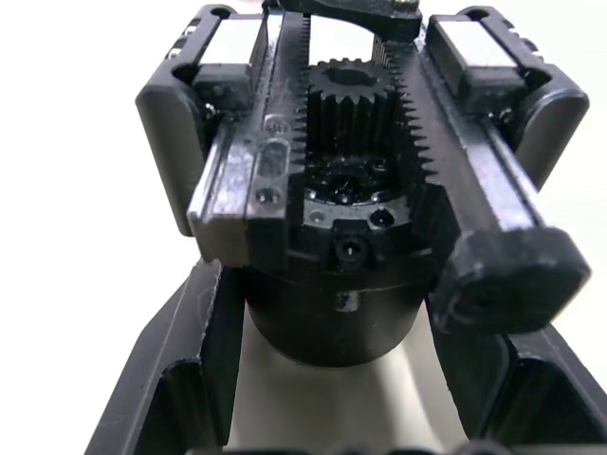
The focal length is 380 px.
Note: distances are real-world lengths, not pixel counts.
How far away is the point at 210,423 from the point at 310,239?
3.6 centimetres

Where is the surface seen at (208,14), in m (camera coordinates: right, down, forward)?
(-0.017, -0.038, 0.067)

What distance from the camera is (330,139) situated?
0.220 feet

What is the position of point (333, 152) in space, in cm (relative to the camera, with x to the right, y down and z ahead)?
(0.6, -1.3, 6.8)

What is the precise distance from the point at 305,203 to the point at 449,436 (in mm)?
64

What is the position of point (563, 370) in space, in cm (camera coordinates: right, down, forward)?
(4.0, 2.2, 5.6)

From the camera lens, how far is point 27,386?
3.31 inches

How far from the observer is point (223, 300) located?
0.07 metres

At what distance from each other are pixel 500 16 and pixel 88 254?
11.8 centimetres

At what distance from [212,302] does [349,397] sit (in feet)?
0.14

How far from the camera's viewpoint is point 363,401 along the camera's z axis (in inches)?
3.42

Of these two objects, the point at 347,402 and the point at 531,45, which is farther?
the point at 347,402

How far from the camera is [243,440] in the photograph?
0.263ft

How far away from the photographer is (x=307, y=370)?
9.0 cm

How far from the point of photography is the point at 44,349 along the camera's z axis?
9.0cm

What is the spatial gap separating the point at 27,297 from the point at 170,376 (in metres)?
0.07

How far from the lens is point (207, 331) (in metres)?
0.06

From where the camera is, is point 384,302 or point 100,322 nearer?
point 384,302

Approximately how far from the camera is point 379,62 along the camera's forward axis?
0.07 m

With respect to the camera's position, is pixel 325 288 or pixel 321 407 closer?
pixel 325 288

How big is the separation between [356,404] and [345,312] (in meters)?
0.03
